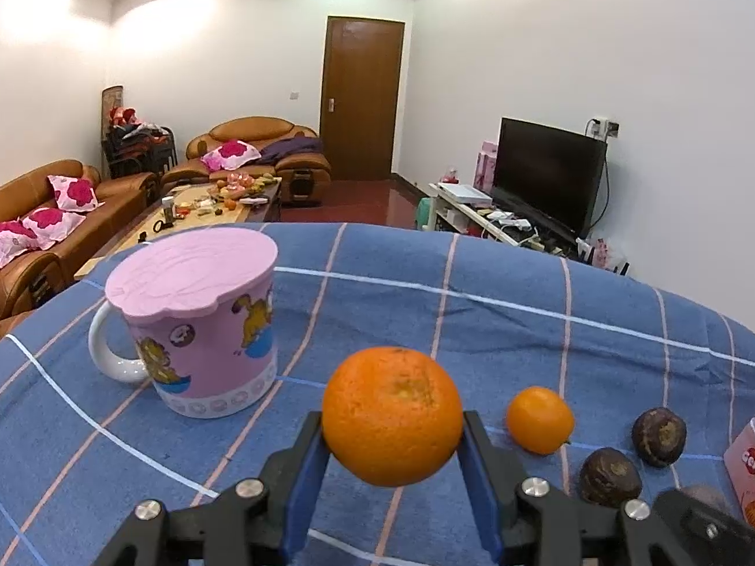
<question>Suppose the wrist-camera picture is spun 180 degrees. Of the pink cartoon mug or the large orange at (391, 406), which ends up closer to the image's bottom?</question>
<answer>the pink cartoon mug</answer>
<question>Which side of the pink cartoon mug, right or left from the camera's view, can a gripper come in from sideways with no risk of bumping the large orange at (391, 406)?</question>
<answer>left</answer>
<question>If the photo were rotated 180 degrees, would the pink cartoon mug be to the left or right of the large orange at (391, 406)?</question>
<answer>right</answer>
